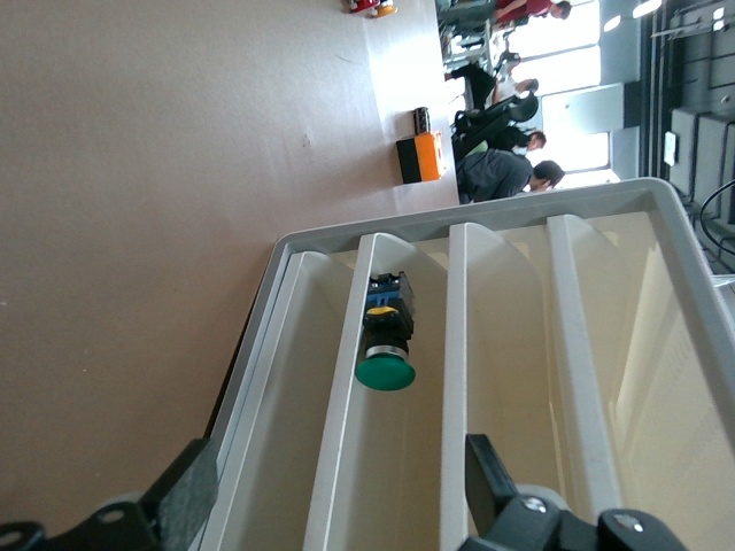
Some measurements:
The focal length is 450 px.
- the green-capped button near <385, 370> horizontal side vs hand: right
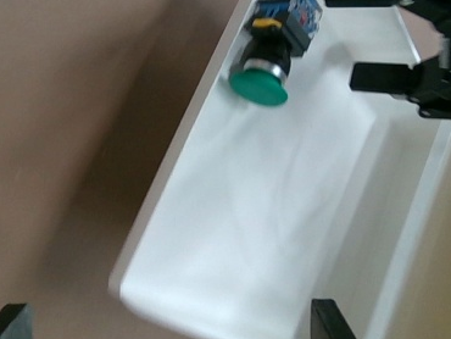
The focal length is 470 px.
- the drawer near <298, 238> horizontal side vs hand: right
